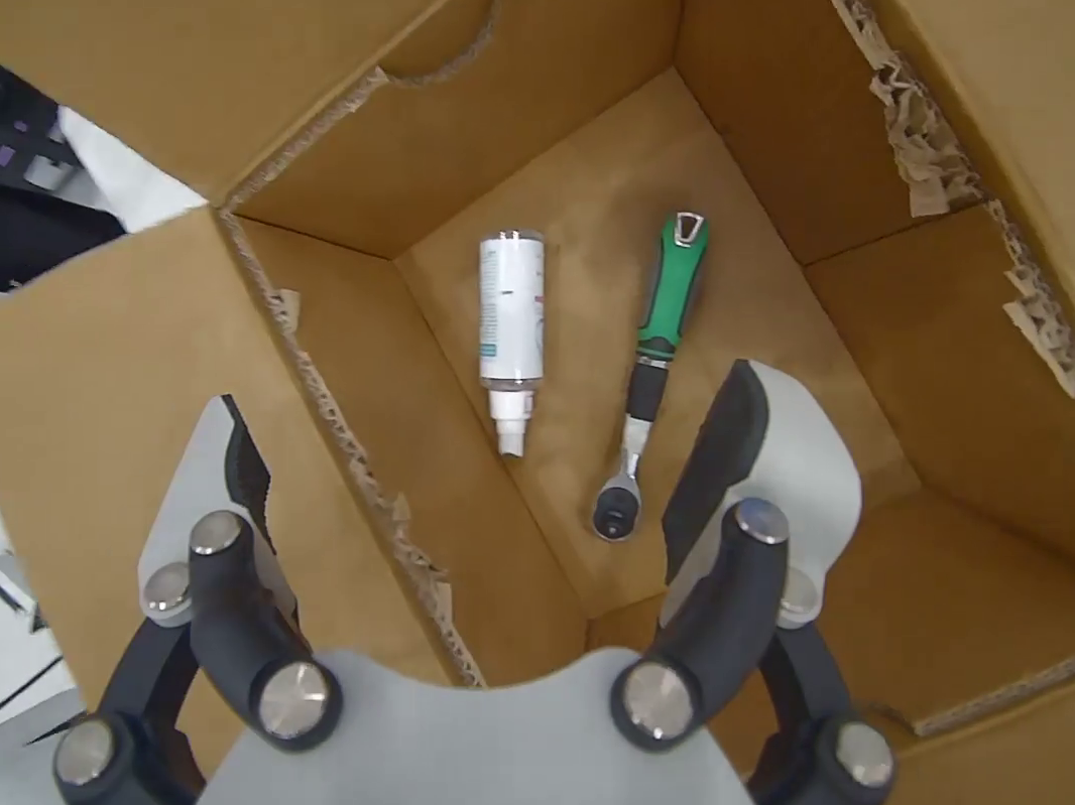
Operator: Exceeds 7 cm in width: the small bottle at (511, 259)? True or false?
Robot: false
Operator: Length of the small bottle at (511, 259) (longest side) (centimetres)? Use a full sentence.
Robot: Taking its longest dimension, the small bottle at (511, 259) measures about 14.2 cm.
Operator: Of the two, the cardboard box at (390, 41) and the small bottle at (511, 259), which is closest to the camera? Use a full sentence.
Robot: Of the small bottle at (511, 259) and the cardboard box at (390, 41), the one nearer the lens is the cardboard box.
